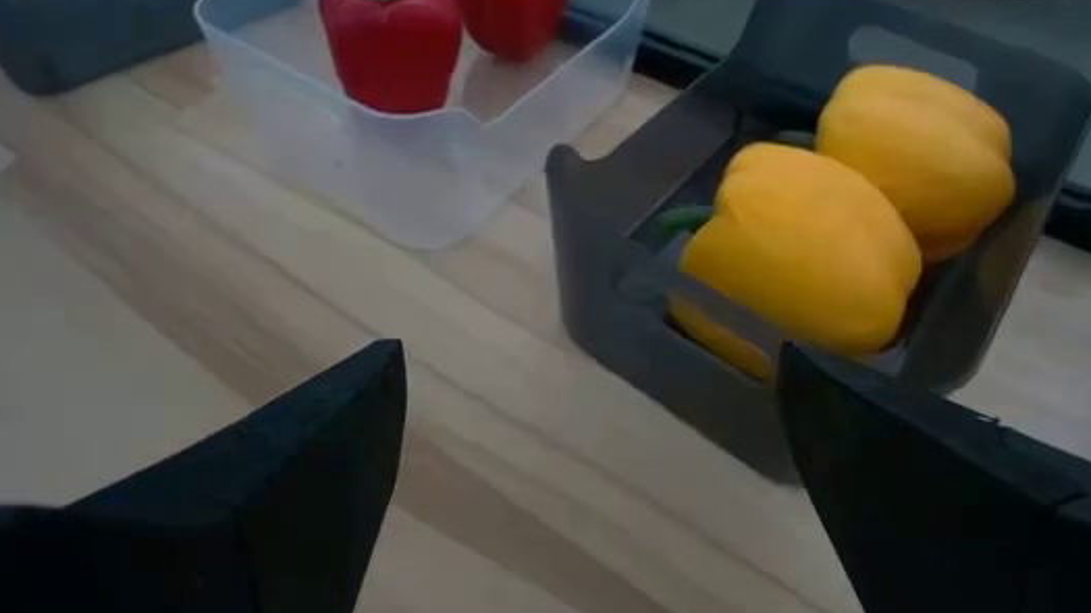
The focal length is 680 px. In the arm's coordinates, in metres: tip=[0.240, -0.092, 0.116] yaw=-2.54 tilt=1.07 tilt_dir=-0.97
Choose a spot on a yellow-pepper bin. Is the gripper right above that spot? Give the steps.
Yellow-pepper bin: pixel (618, 306)
Where the gripper would land: (576, 593)
Gap right in the image ≈ 0.016 m
Gap up in the image ≈ 0.078 m
Image right, in the arm's axes = (cos(yaw), sin(yaw)) = (cos(-2.54), sin(-2.54)) = (-0.824, -0.566)
Image up, in the arm's axes = (-sin(yaw), cos(yaw)) = (0.566, -0.824)
Move = gap right × image right + gap up × image up = 0.016 × (-0.824, -0.566) + 0.078 × (0.566, -0.824) = (0.031, -0.073) m
New position = tip + move = (0.240, -0.092) + (0.031, -0.073) = (0.271, -0.165) m
Length of the move = √(0.031² + (-0.073)²) = 0.079 m
Lined up (within 0.02 m)? 0.079 ≥ 0.02, so no
